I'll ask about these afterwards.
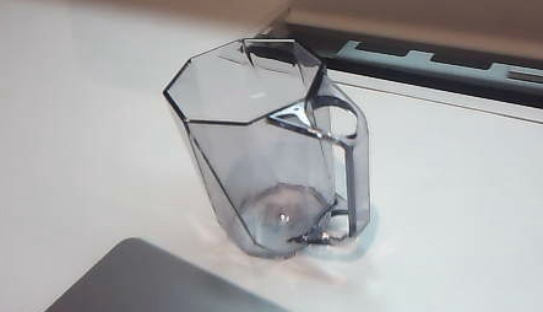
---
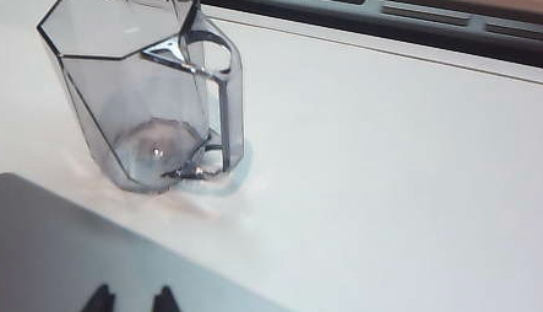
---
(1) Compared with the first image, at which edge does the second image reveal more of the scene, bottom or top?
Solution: bottom
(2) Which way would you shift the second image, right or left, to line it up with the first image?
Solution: right
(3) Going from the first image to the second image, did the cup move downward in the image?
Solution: no
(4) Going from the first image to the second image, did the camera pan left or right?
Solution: right
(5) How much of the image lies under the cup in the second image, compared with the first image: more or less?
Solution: more
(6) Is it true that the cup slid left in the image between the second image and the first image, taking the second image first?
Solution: no
